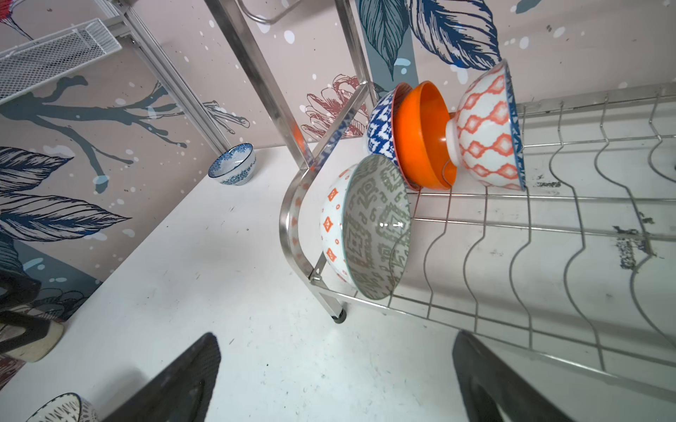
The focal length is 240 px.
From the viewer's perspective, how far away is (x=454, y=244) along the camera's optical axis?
279 mm

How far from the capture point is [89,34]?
1.619 feet

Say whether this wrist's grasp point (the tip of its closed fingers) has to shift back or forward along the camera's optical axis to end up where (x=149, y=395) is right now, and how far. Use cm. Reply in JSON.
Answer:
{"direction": "back", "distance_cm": 3.1}

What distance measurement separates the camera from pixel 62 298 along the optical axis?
51.3 cm

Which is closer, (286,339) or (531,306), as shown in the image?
(531,306)

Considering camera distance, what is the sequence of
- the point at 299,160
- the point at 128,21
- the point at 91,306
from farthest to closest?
the point at 128,21, the point at 91,306, the point at 299,160

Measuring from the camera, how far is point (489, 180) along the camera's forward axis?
218mm

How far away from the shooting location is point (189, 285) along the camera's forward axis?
0.41 metres

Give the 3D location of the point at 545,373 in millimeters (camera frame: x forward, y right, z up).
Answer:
(185, 163, -122)

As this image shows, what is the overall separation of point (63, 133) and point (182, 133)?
242 millimetres

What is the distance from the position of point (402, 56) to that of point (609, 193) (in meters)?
0.35

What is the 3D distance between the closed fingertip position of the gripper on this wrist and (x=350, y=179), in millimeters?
108

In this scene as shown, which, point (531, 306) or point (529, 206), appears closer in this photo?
point (531, 306)

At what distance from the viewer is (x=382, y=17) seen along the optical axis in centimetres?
40.3

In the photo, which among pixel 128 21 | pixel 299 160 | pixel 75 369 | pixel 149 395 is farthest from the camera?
pixel 128 21

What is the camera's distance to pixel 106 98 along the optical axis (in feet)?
1.84

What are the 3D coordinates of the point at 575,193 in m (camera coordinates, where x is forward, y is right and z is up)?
(0.266, 0.268, 0.015)

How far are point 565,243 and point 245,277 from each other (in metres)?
0.40

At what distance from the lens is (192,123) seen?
72.6cm

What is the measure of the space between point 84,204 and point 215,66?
1.403ft

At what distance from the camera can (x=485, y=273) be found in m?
0.25

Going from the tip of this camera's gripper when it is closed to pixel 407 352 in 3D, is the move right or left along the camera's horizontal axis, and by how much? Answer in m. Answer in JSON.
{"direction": "right", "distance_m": 0.069}

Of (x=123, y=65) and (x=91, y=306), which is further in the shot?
(x=123, y=65)

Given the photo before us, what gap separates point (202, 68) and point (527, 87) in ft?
2.36

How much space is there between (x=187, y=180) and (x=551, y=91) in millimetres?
872

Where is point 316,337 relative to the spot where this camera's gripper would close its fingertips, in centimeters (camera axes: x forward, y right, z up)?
(17.4, -2.2, -8.7)

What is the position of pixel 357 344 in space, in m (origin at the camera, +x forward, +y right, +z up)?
(0.249, 0.021, -0.134)
